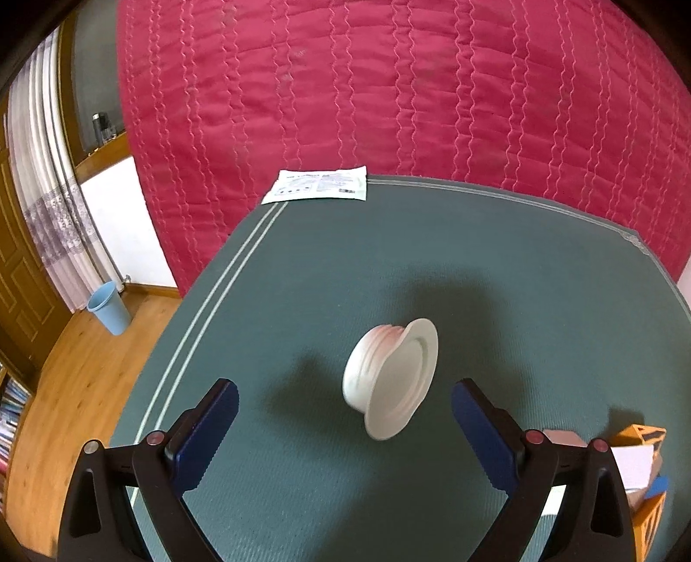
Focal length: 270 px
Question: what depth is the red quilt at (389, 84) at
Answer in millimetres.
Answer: The red quilt at (389, 84) sits about 348 mm away.

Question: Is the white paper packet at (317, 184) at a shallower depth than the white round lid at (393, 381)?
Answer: no

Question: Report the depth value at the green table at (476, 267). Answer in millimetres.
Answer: I'd say 239 mm.

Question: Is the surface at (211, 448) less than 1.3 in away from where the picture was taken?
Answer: no

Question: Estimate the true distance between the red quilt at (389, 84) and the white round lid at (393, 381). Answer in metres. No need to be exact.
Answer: 0.44 m

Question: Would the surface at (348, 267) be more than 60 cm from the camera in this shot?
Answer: no

